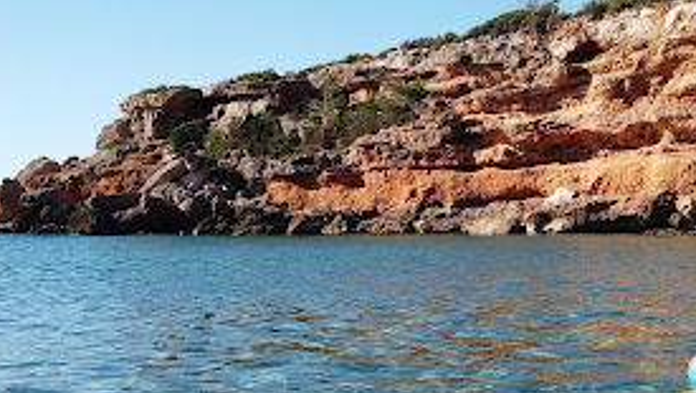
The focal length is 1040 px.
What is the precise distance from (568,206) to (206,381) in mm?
36198

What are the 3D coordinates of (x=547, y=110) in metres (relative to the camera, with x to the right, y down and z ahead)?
(10.44, -4.48, 53.65)

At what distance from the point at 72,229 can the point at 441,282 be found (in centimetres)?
4800

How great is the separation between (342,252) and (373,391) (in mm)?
25868

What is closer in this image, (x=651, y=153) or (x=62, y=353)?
(x=62, y=353)

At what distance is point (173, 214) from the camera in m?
60.6

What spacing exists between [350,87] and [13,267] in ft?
127

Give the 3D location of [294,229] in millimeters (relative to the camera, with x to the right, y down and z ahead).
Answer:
(-2697, 1716, 53645)

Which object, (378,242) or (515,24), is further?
(515,24)

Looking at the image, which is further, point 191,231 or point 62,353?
point 191,231

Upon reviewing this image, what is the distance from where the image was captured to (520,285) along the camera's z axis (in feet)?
64.1

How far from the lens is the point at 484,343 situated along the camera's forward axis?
11607mm

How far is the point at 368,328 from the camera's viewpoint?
13.5 metres

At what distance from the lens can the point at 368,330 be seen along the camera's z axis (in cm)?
1319

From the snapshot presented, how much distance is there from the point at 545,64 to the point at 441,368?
46587 mm

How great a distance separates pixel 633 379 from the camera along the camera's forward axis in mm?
8913

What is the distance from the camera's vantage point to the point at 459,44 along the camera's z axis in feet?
202

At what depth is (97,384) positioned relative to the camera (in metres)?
9.64

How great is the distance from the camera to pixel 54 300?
63.3 ft

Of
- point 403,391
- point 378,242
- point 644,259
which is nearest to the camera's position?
point 403,391

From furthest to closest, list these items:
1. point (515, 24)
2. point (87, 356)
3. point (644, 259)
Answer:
1. point (515, 24)
2. point (644, 259)
3. point (87, 356)

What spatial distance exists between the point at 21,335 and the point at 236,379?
511 cm

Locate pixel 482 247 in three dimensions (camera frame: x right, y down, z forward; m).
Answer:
(4.58, 1.73, 34.98)
